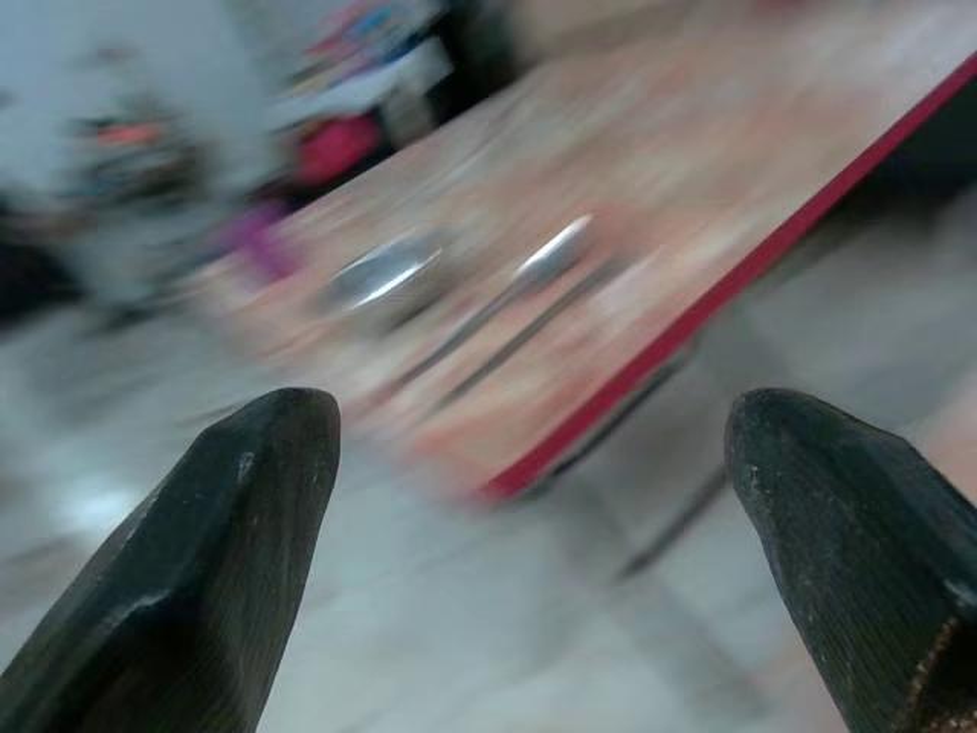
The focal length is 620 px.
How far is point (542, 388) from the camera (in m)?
0.354
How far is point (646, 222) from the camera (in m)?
0.470
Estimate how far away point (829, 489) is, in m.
0.071
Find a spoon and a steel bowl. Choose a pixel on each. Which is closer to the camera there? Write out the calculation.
Spoon: pixel (561, 252), depth ≈ 45.8 cm
Steel bowl: pixel (402, 275), depth ≈ 53.2 cm
Compare the depths: 45.8 < 53.2
Closer: spoon
